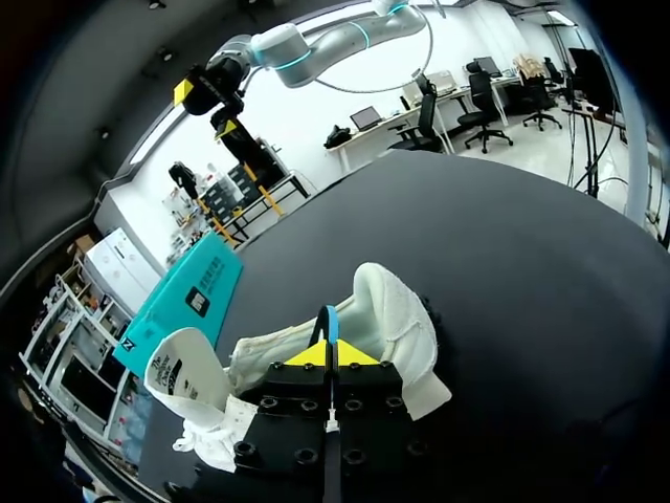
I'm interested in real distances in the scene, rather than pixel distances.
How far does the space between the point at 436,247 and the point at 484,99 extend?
2718 millimetres

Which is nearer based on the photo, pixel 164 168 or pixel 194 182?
pixel 194 182

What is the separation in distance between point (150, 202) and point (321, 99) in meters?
3.115

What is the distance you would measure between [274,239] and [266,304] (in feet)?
1.066

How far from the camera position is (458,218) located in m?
0.291

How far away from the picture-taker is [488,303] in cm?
17.4

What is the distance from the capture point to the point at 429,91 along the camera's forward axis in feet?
5.359

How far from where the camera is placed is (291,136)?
2.583 metres

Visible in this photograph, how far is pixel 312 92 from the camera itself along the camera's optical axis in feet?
7.713

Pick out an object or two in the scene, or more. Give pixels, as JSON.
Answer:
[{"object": "blue insole", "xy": [332, 320]}, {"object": "shoe", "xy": [398, 315]}]

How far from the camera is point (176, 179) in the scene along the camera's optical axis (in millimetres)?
1980

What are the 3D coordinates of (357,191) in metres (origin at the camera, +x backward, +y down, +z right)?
(-0.627, -0.192, 0.071)

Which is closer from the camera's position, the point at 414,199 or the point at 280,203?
the point at 414,199

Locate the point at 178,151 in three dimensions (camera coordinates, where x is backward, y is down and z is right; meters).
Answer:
(-2.419, -1.567, -2.299)

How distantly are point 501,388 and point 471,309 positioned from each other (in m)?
0.088

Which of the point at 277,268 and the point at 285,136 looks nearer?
the point at 277,268

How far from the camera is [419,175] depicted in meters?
0.479

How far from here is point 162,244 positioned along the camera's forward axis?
270.8cm
